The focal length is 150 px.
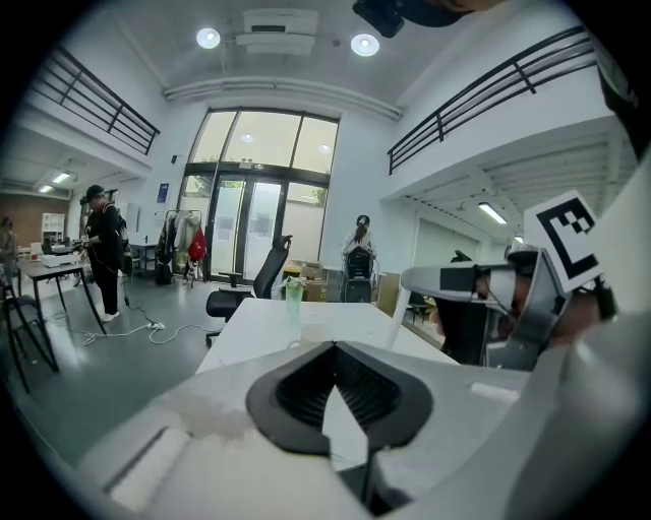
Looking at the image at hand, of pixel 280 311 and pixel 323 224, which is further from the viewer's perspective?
pixel 323 224

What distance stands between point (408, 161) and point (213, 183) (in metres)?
3.966

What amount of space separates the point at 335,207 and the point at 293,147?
5.569 ft

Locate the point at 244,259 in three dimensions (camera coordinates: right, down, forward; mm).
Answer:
(-1782, -70, 3022)

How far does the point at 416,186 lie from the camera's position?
2270mm

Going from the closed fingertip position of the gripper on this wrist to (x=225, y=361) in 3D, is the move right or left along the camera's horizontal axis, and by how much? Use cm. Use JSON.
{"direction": "left", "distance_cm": 24.5}

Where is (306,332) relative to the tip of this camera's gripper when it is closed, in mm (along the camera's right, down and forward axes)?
(-58, 105, 219)

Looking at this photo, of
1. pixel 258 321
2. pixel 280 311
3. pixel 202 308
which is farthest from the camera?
pixel 202 308

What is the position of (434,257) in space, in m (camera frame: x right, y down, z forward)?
(2.753, -0.139, 3.534)

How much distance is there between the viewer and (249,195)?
288.0 cm

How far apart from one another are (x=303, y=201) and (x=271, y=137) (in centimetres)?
173.8

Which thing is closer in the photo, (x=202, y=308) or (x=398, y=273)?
(x=202, y=308)

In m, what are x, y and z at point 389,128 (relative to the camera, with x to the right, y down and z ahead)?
(1.463, -3.274, 2.883)

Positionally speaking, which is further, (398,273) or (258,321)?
(398,273)

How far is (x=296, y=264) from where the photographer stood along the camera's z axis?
10.651ft

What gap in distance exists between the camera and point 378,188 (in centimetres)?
304.1

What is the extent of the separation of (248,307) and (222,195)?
3361mm

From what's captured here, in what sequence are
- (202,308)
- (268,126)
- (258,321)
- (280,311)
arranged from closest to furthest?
1. (258,321)
2. (280,311)
3. (202,308)
4. (268,126)

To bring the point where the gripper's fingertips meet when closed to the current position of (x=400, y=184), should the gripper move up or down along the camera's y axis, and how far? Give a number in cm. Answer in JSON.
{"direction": "up", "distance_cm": 151.2}

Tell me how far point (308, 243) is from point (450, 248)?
149.46 inches

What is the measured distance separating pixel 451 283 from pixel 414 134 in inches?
142.15

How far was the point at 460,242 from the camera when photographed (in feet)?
11.986

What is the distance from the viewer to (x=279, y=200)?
9.834 feet

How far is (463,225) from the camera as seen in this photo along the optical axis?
3.523m

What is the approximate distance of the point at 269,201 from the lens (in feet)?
9.748

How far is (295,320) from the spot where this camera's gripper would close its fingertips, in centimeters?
50.1

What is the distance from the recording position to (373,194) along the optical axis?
9.990ft
